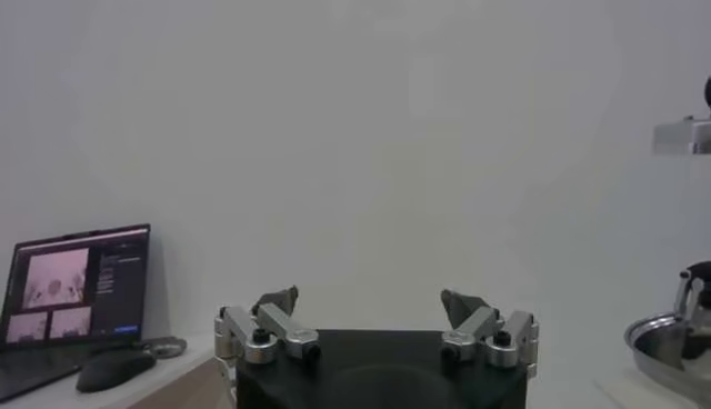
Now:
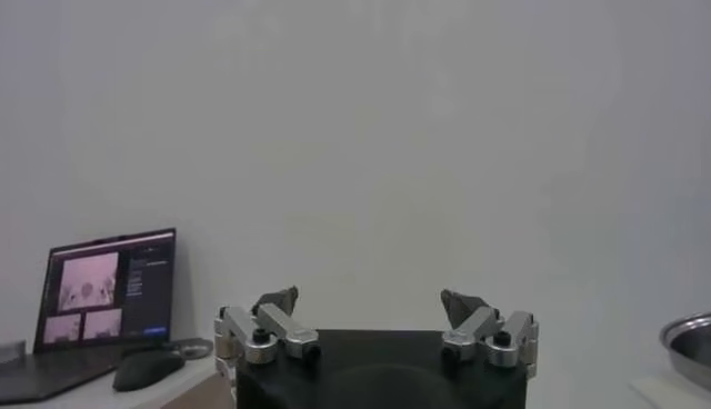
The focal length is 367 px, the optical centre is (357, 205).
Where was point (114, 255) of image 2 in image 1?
[85, 251]
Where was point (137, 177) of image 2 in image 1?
[110, 171]
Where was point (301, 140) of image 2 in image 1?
[281, 137]
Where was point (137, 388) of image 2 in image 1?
[102, 389]
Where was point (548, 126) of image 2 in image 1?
[525, 128]
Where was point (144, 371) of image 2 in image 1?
[112, 371]
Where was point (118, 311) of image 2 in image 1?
[87, 309]
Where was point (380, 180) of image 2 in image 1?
[360, 179]
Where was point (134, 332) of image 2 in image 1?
[104, 331]
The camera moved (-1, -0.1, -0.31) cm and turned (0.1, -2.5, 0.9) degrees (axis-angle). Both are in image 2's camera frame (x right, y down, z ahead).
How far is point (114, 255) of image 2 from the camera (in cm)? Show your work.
Same point in image 1: (85, 251)
Lens distortion: small
Corrected for the turn = (85, 251) rotated by (-0.1, 2.5, -0.9) degrees = (110, 254)
Disparity in x = 110 - 114 = -4 px, too small to triangulate
Depth by eye: about 81.7 cm
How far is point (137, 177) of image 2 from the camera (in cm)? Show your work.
Same point in image 1: (110, 171)
Lens distortion: small
Corrected for the turn = (110, 171) rotated by (-0.1, 2.5, -0.9) degrees = (132, 176)
Disparity in x = 132 - 137 = -5 px, too small to triangulate
Depth by eye: about 85.1 cm
